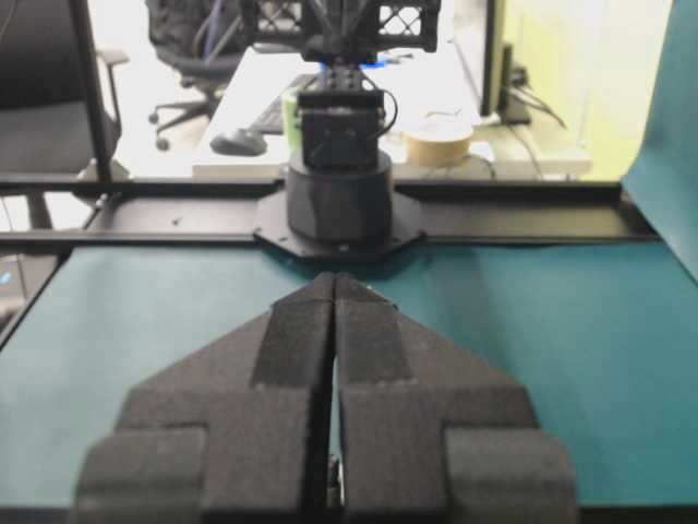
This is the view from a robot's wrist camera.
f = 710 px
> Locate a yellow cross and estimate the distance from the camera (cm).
This photo doesn't show any yellow cross.
> Camera-wise, point column 309, row 254 or point column 228, row 120, which is closer?
Point column 309, row 254.
> dist point column 590, row 201 to point column 232, row 109? Answer in cm.
64.5 cm.
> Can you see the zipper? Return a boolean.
False
> office chair visible? Return a boolean.
True
